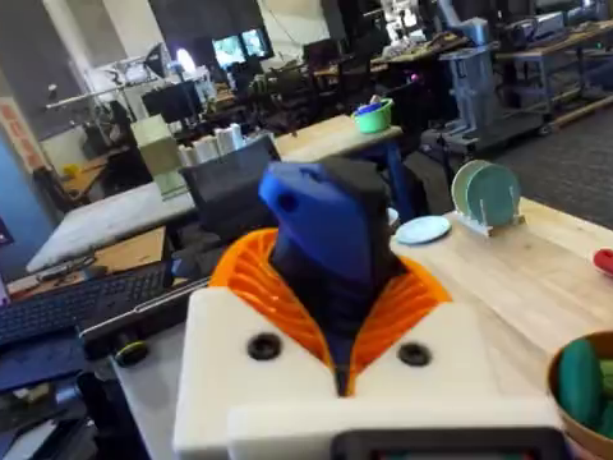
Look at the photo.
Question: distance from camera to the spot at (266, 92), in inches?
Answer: The depth is 209 inches.

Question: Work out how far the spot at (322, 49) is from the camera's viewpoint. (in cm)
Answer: The depth is 552 centimeters.

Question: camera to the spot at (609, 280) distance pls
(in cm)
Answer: Roughly 65 centimeters from the viewpoint.

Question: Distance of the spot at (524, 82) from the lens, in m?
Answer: Its depth is about 4.47 meters.

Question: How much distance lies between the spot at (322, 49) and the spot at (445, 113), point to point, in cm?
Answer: About 182 centimeters.

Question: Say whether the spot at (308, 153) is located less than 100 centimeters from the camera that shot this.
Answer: no

